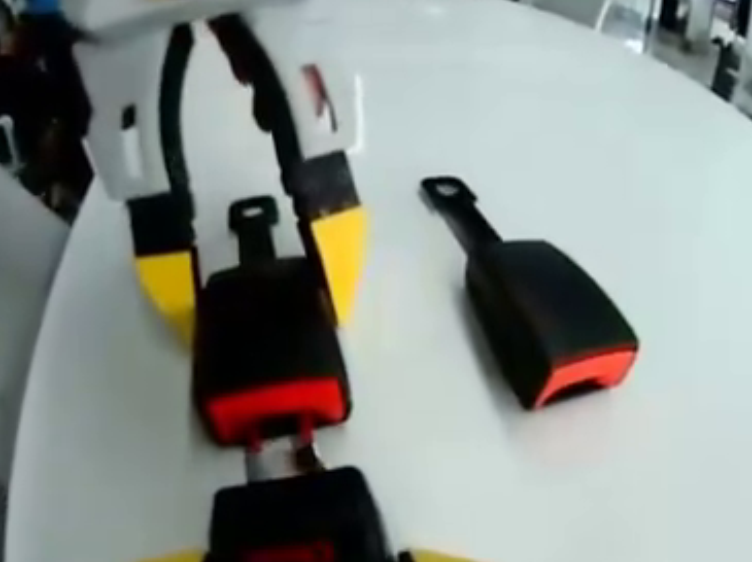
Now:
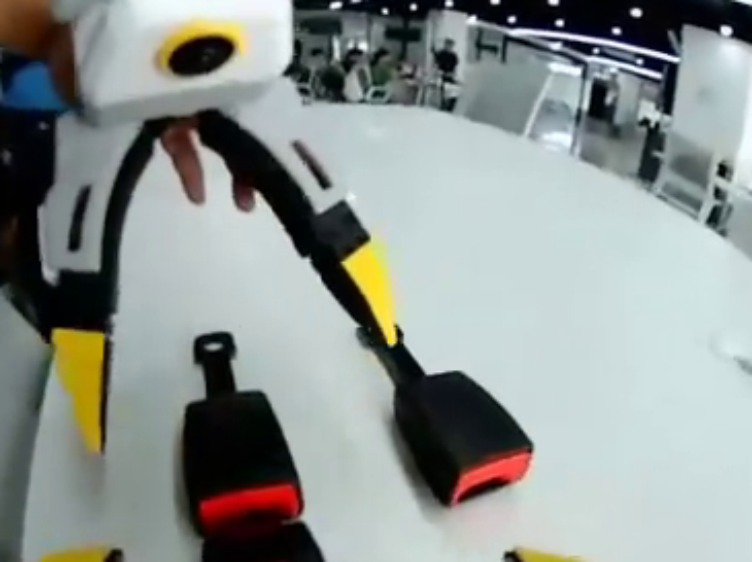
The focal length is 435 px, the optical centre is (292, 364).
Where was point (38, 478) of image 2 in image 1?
[43, 371]
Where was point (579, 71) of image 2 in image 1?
out of view
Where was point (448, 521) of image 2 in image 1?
[530, 429]
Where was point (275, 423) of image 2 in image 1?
[320, 295]
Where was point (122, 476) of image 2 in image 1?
[134, 362]
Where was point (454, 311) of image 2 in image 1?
[534, 181]
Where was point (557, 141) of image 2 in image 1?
[628, 45]
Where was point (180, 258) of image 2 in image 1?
[219, 126]
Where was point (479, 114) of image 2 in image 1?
[546, 6]
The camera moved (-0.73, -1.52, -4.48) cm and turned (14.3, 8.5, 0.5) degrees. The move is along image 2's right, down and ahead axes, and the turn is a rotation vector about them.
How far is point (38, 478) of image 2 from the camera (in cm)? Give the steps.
In image 1: (43, 371)
Lens distortion: too large to triangulate
Depth by eye ~ 21.1 cm
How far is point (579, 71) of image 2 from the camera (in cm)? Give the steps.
In image 1: out of view, so can't triangulate
Depth by eye ~ 370.8 cm
